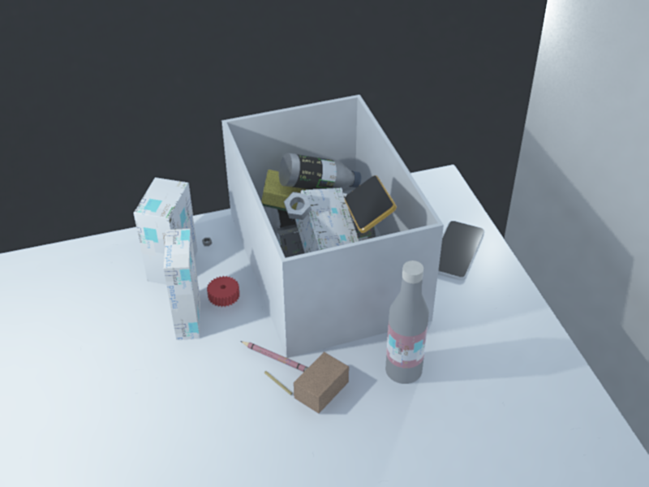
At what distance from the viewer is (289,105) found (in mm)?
3536

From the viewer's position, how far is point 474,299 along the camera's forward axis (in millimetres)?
1555

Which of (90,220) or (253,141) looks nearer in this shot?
(253,141)

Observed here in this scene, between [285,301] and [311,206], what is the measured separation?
0.198 meters

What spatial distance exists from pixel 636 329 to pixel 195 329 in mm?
779

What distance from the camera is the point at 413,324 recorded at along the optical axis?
4.342 ft

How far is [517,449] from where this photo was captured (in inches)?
52.30

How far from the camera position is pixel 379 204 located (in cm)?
141.1

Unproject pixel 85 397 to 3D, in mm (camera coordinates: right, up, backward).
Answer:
(-378, -243, -1401)

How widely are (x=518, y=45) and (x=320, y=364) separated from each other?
2.827 metres

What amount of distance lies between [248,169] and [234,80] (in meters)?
2.095

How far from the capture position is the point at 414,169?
323.2 cm

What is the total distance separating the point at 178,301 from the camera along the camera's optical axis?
1424 millimetres

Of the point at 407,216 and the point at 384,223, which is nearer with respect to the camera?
the point at 407,216

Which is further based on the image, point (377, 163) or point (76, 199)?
point (76, 199)

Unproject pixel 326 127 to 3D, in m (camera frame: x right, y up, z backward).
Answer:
(0.004, 0.215, -1.650)

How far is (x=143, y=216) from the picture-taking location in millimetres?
1479
